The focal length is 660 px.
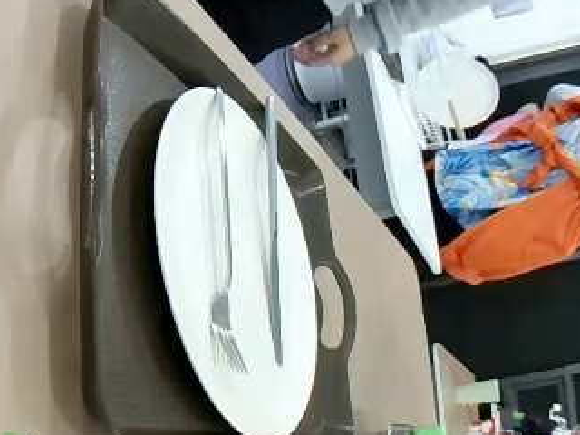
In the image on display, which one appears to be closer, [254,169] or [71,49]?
[71,49]

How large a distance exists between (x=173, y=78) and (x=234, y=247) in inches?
5.01

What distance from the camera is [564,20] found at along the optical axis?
14.594 ft

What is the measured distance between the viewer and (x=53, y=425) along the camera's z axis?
275 millimetres

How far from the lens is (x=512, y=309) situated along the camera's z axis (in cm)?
498.6

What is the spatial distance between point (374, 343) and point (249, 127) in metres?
0.445

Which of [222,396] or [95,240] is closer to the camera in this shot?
[95,240]

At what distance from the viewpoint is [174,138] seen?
1.330ft

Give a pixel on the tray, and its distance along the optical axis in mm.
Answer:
(115,220), 352 mm

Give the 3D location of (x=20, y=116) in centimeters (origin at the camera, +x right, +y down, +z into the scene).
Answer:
(-13.2, -5.1, 30.4)

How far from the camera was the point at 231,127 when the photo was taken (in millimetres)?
493

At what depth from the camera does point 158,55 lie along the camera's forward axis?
434mm

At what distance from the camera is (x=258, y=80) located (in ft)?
2.164

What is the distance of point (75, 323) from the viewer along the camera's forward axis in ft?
1.008

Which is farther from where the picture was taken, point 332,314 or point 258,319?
point 332,314

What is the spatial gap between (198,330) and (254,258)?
4.64 inches

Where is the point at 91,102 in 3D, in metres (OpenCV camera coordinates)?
(-0.105, -0.063, 0.338)

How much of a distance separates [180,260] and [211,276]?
0.045m
